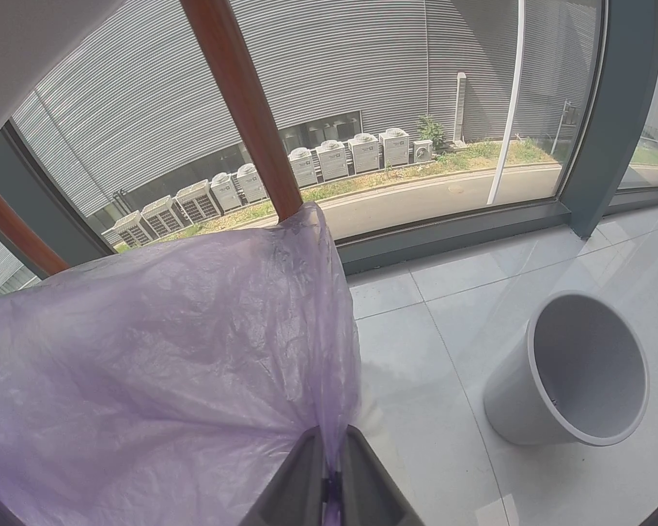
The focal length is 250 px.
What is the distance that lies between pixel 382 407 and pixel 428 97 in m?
0.655

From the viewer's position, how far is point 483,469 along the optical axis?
32.3 cm

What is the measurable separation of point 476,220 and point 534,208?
23.9 centimetres

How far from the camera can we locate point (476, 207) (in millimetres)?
704

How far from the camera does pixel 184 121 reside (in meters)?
0.426

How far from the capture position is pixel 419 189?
0.649 m

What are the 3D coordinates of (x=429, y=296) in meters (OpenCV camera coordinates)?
(0.251, 0.078, 0.599)

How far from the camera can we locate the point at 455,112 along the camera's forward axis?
20.12 inches

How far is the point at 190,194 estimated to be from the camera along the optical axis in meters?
0.538

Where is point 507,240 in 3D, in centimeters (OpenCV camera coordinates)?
(54.1, -8.1, 67.7)

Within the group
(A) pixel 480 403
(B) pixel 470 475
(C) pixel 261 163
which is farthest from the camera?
(A) pixel 480 403

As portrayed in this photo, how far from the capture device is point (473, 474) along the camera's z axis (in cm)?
32.2

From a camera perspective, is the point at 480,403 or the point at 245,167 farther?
the point at 245,167

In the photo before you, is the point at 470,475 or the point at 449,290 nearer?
the point at 470,475

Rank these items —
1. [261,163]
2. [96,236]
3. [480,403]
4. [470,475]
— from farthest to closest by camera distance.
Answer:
[96,236] → [480,403] → [470,475] → [261,163]

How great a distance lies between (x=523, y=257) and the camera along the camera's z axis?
628 mm

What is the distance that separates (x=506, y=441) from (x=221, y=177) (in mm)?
806

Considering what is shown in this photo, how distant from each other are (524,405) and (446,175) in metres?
0.564

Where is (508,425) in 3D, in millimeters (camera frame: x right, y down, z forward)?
(309, 265, 317)

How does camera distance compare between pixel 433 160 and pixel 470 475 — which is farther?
pixel 433 160

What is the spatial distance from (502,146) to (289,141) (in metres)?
0.552

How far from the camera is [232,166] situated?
0.519 m

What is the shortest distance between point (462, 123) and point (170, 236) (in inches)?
30.60
